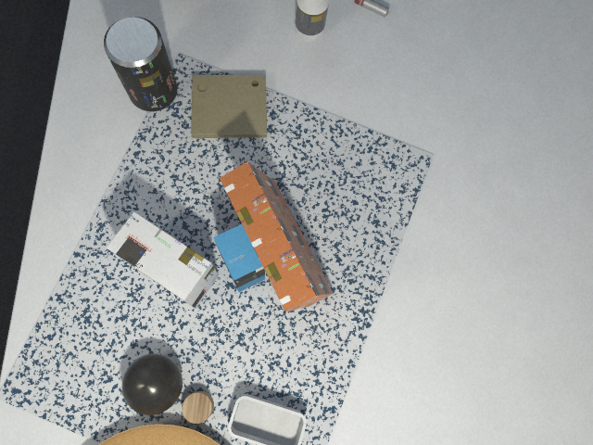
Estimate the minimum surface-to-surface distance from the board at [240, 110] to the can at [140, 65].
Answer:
2.1 cm
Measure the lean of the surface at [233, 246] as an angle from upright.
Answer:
90°
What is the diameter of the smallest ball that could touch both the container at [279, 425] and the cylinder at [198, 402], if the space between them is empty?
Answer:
2.3 cm
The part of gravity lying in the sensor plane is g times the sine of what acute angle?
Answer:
15°
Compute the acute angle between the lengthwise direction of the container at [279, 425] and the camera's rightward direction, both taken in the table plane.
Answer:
17°
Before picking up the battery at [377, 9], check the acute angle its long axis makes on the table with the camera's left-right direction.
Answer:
28°
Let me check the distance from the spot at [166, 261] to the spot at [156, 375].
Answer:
12.4 cm
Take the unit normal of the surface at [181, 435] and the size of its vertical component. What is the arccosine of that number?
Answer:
45°
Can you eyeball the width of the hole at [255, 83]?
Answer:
1.0 cm
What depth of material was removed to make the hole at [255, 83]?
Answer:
0.9 cm
